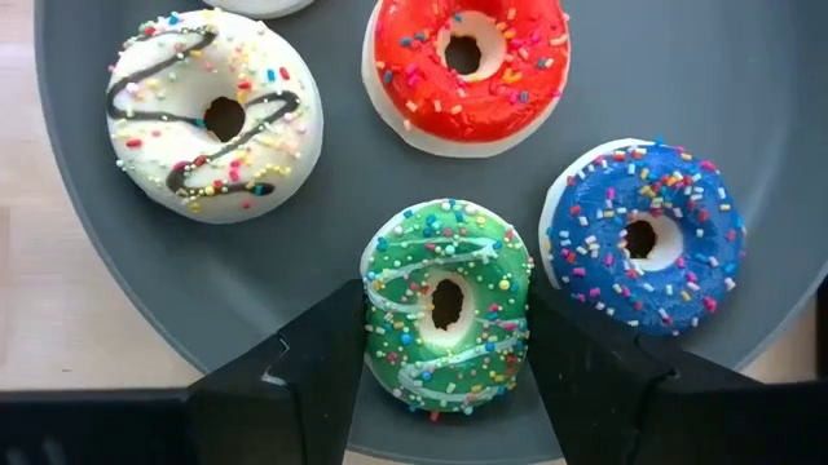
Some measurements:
Operator: If the grey plate seen at (700, 71) were pushed sideways toward the image's nearest edge, would it go left or right?
Robot: right
Operator: Which way do you tap the green donut seen at (446, 249), left or right in this view, to close the gap between it and the blue donut seen at (642, 227)?
Robot: right
Operator: If the blue donut seen at (642, 227) were moved to the other side of the green donut seen at (446, 249), which way would it travel in the picture, right or left?
Robot: left
